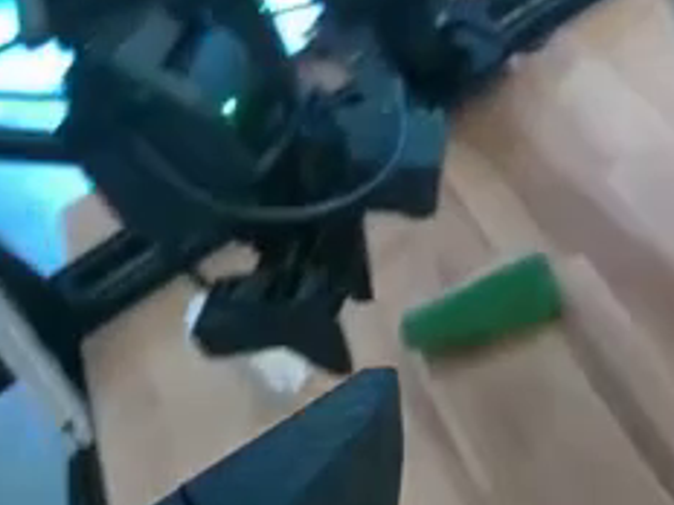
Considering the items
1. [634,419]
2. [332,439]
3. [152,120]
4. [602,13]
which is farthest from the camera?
[602,13]

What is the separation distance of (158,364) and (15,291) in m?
0.122

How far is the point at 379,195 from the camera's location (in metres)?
0.455

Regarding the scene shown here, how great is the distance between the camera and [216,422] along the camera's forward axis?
0.689 metres

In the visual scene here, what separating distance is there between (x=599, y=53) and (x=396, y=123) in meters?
0.331

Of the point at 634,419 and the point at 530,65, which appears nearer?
the point at 634,419

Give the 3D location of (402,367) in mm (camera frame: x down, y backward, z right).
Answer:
(76, -631, 46)

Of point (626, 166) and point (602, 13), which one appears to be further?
point (602, 13)

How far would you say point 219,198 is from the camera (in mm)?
373

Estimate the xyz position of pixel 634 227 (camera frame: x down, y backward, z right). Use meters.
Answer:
(-0.016, -0.600, 0.197)

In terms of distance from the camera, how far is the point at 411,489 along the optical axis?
1.869 feet

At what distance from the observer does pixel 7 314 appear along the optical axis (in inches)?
30.03

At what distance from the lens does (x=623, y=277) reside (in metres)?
0.580

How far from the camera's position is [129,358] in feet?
2.577

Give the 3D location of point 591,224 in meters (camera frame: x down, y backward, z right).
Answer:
(-0.019, -0.620, 0.172)

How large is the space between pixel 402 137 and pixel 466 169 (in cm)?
28.0

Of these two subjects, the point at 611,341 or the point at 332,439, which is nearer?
the point at 332,439

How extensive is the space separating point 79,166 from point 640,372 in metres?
0.328

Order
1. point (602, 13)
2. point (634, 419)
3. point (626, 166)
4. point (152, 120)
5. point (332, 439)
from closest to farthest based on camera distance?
1. point (332, 439)
2. point (152, 120)
3. point (634, 419)
4. point (626, 166)
5. point (602, 13)

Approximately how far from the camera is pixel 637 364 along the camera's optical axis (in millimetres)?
536

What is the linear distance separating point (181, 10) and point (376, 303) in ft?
1.089

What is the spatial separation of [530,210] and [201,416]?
27.3 centimetres

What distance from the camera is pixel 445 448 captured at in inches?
22.59
